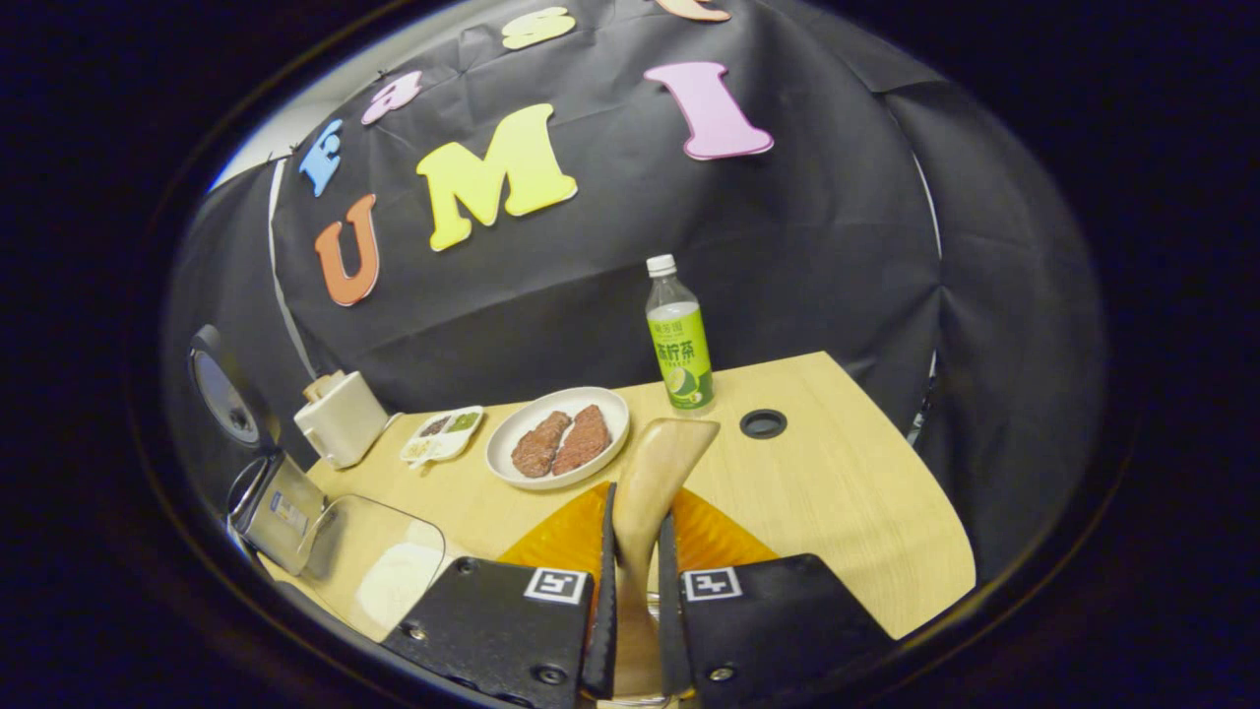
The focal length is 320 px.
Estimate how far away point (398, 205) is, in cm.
51.0
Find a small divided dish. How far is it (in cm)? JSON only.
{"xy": [443, 433], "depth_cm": 47.8}
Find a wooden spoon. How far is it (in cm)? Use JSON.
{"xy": [662, 462], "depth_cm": 10.9}
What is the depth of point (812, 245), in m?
0.486
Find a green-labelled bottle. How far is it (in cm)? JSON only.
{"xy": [679, 340], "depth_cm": 34.4}
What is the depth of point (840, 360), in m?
0.601
